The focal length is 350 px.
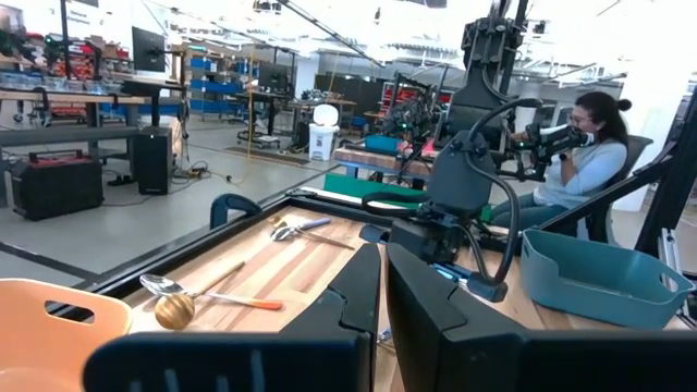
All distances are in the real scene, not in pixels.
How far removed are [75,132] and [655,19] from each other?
6404 mm

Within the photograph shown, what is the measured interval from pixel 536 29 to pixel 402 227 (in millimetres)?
5230

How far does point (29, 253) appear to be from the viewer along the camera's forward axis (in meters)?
2.077

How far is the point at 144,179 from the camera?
3.405 m

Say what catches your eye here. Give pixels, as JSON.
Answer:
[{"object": "person", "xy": [588, 154]}]

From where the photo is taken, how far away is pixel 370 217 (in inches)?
31.16

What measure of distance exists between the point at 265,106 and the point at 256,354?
239.13 inches

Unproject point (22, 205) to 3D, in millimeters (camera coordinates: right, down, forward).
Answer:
(-2333, 45, 2477)

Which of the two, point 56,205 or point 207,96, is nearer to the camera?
point 56,205

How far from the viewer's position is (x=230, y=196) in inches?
27.28

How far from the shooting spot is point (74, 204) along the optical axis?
2.718 m

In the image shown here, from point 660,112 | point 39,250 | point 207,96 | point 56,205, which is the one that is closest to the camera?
point 39,250

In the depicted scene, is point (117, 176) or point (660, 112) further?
point (660, 112)

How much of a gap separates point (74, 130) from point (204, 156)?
195.2 centimetres

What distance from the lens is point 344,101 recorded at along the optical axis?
5155 mm

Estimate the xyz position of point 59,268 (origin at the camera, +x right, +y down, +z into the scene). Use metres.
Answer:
(-1.644, 0.392, 1.967)

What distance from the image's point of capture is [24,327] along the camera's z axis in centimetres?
28.3

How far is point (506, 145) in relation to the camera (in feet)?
1.340
